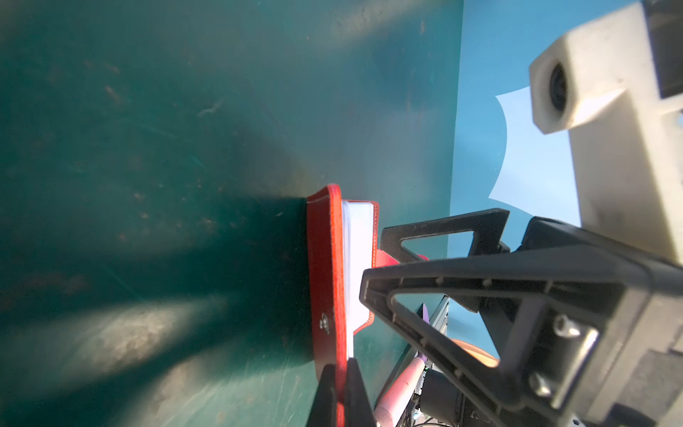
Question: How far off is the spot at (458, 164) from whoever took this picture? Answer in a sentence.
Answer: The camera is separated from the spot at (458, 164) by 55 cm.

Question: How far off is the spot at (318, 164) from whoever took this picture? Answer in a sentence.
Answer: The camera is separated from the spot at (318, 164) by 15 cm.

Question: How far off is the spot at (81, 328) from whoever took this picture? Answer in a sentence.
Answer: The camera is separated from the spot at (81, 328) by 7 cm.

Question: How far off is the spot at (359, 379) from whoever took this picture? Answer in a sentence.
Answer: The camera is separated from the spot at (359, 379) by 8 cm.

Question: How far off is the spot at (600, 66) from whoever took this picture? Answer in a sentence.
Answer: The camera is separated from the spot at (600, 66) by 8 cm.

